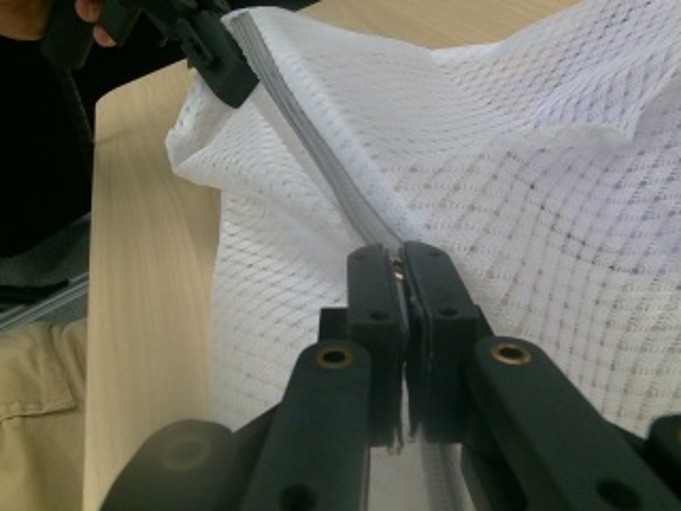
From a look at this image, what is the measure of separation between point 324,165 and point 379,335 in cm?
9.3

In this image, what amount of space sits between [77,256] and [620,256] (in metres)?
1.560

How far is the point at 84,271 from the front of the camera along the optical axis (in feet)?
4.502

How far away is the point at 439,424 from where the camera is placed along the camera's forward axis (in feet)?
0.259

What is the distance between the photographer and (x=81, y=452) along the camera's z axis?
25.7cm

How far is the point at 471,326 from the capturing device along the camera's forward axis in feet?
0.250

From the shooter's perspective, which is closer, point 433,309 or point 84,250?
point 433,309

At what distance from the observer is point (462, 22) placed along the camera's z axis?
37.0 centimetres

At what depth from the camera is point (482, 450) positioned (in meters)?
0.070

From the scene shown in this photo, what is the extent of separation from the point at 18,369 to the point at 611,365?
0.322 metres

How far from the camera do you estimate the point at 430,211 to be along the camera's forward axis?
0.466 ft

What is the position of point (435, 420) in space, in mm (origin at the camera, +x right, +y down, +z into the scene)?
(16, 28, 79)

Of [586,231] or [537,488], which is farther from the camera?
[586,231]

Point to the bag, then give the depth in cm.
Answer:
(594,213), 16.7 cm

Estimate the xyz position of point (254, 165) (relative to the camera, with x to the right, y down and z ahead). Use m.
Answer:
(-0.035, -0.037, 0.189)

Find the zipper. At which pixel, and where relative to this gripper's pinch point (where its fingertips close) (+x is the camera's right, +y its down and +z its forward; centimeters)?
[313,137], offset (-2.1, -4.8, 5.0)

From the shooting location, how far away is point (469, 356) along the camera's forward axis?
0.077 metres

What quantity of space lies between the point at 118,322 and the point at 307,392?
0.202m
